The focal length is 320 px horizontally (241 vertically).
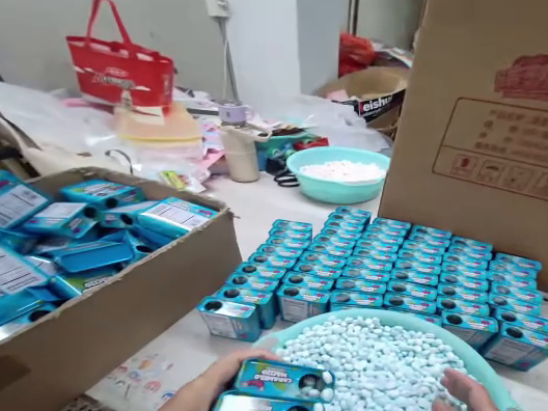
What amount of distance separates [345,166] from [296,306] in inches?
28.90

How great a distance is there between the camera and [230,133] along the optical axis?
0.981 metres

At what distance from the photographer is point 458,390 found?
0.253 meters

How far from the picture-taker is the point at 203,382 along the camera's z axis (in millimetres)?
224

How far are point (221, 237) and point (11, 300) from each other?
0.930 ft

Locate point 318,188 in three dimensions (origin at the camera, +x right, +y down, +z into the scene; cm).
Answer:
(13.0, -6.1, 94.8)

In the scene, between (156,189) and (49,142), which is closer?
(156,189)

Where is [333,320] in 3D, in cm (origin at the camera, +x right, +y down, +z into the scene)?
(7.8, 20.5, 40.5)

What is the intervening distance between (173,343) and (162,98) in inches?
40.28

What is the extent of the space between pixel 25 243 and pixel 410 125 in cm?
66.1

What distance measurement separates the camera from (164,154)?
107.8cm

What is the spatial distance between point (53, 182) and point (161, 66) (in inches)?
26.89

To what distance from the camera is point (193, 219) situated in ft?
1.796

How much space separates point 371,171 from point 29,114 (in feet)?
2.902

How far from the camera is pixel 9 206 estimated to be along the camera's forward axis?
0.611 metres

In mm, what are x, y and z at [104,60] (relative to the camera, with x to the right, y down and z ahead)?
(-424, -483, 1134)

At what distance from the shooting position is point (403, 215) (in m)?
0.682

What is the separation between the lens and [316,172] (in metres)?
1.058

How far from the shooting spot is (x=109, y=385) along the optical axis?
1.486ft
